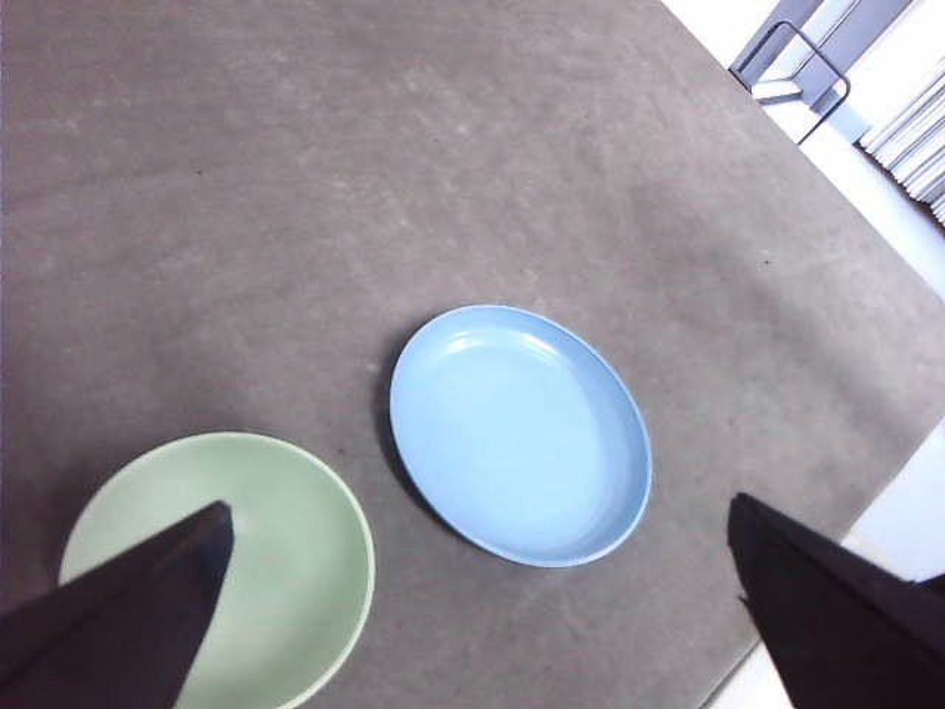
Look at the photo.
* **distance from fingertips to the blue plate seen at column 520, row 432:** 36.5 centimetres
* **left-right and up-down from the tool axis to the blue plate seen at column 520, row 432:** right by 2.6 centimetres and down by 15.1 centimetres
